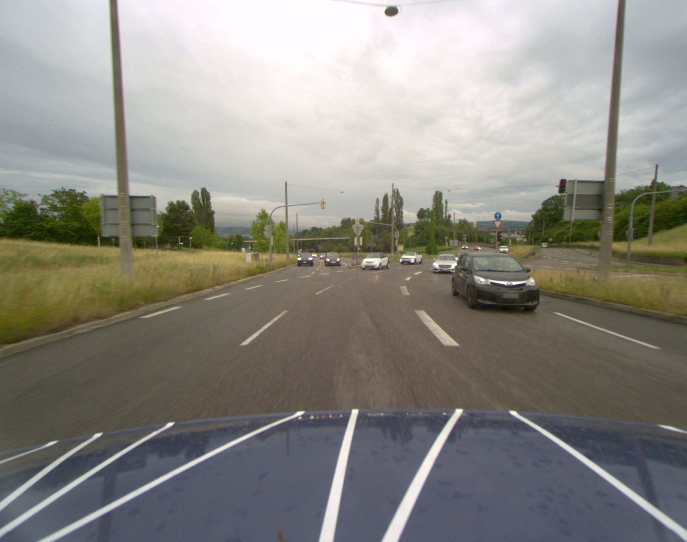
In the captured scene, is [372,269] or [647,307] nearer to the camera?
[647,307]

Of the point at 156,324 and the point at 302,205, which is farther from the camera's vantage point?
the point at 302,205

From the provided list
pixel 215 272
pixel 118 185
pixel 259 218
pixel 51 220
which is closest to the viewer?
pixel 118 185

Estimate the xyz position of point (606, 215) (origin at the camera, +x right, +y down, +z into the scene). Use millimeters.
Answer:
(10063, -2105, 11225)

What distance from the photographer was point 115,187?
11.1 metres

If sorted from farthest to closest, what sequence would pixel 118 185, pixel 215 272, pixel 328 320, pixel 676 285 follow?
1. pixel 215 272
2. pixel 118 185
3. pixel 676 285
4. pixel 328 320

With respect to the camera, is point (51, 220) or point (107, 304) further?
point (51, 220)

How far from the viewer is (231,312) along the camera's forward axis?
905 centimetres

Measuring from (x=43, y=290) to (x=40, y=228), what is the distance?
204 feet

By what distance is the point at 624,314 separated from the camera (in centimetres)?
805

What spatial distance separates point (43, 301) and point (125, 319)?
1588 mm

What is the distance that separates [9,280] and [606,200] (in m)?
20.2

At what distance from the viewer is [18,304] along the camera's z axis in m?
7.33

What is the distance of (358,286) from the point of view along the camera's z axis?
14.7 metres

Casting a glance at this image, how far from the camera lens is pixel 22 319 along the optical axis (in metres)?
5.90

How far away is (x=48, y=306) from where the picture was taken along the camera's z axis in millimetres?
7477

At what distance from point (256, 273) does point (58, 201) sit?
62237 mm

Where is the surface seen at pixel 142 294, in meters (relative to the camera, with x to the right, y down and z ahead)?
(-6.06, 0.70, 9.64)

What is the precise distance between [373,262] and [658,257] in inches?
1217

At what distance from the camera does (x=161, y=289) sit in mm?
10350

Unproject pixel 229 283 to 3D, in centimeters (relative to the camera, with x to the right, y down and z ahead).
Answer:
(-572, 60, 1596)

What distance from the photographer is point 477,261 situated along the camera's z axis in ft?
32.1

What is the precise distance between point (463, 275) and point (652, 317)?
459 cm
